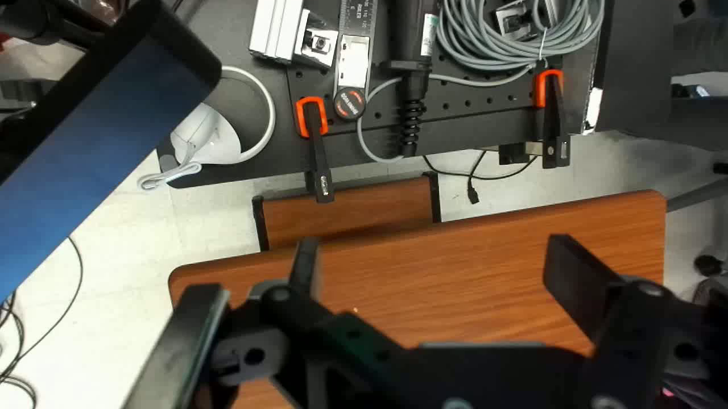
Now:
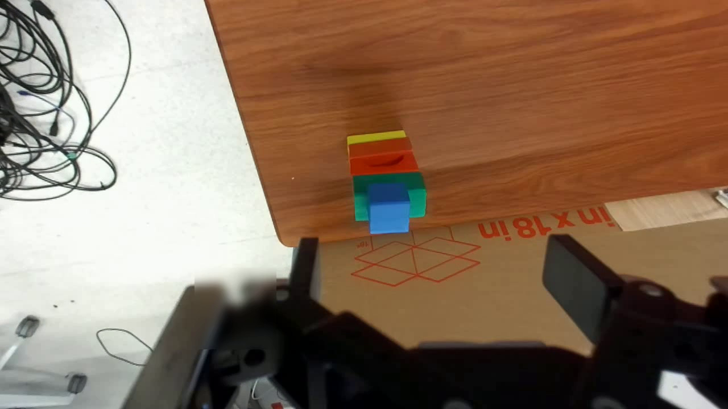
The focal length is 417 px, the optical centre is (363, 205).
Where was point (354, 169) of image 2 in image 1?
out of view
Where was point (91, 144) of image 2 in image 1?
[15, 373]
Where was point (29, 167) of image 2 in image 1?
out of view
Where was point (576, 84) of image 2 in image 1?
hidden
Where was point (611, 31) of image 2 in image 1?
[499, 331]
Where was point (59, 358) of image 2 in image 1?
out of view
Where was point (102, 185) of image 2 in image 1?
out of view
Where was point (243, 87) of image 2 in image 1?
hidden
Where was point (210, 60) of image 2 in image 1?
[161, 285]
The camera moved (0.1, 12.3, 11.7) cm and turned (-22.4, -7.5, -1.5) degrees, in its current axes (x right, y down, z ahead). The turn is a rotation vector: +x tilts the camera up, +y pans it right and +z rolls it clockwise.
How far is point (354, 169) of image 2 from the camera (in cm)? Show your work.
In image 1: out of view, so can't triangulate
Depth by eye ≈ 37.5 cm
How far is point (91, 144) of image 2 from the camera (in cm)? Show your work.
In image 1: (15, 373)
Lens distortion: small
Corrected for the turn = (15, 373) rotated by (22.4, 7.5, 1.5) degrees = (116, 188)
Disparity in y = 188 − 144 = 44 px
Pixels from centre = 188 − 205 = -17 px
Depth = (focal length × move down − pixels from centre × move ahead) ÷ disparity = (417 × 12.3 − (-17) × 11.7) ÷ 44 = (5129.1 − (-198.9)) ÷ 44 = 5328 ÷ 44 = 121.1 cm
